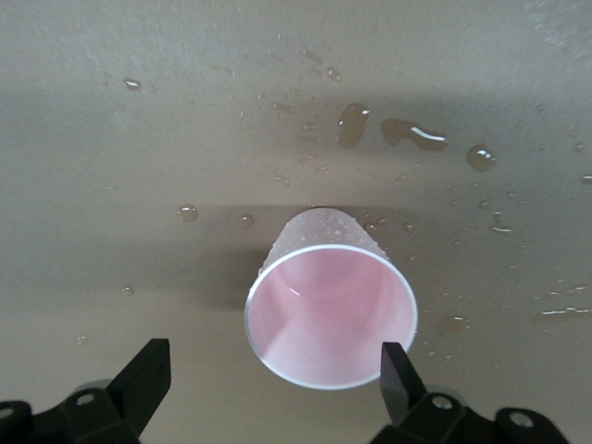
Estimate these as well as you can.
- the pink cup at (294, 328) fingertip range: 39 mm
